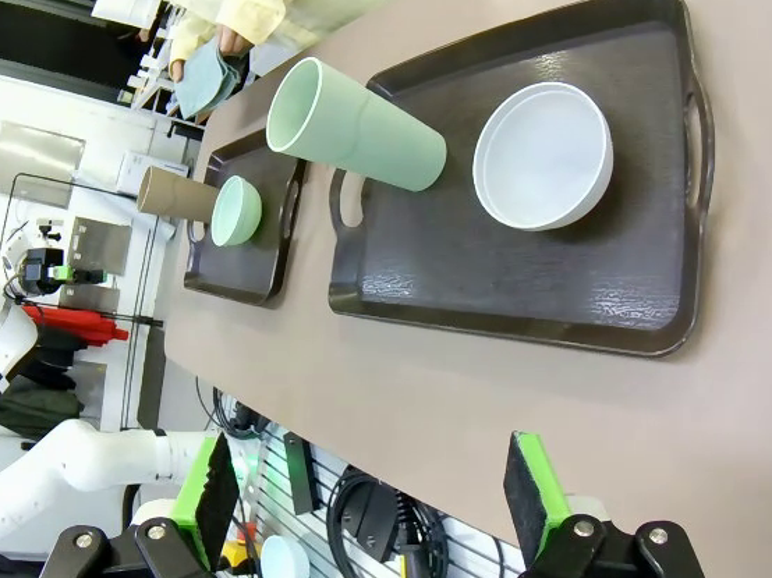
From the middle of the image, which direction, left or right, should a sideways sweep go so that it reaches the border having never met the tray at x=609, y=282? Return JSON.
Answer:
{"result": "left"}
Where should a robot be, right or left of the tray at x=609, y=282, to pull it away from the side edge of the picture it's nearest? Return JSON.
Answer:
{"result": "left"}
